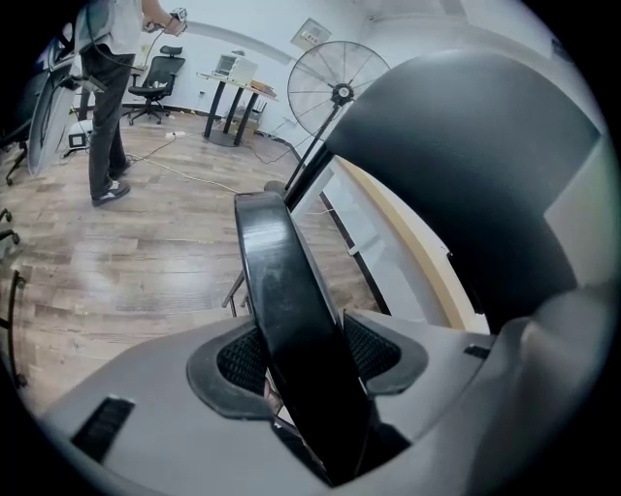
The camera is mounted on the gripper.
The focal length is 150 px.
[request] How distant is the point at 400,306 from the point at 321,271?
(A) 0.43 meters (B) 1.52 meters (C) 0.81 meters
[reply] C
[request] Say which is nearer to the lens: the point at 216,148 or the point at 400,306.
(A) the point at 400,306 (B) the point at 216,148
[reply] A
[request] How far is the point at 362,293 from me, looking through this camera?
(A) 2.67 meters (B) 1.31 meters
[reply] B
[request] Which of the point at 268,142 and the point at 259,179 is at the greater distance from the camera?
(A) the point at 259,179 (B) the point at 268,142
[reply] B
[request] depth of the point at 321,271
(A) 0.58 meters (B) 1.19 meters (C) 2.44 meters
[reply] B
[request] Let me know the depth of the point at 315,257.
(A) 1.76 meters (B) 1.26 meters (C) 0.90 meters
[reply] B
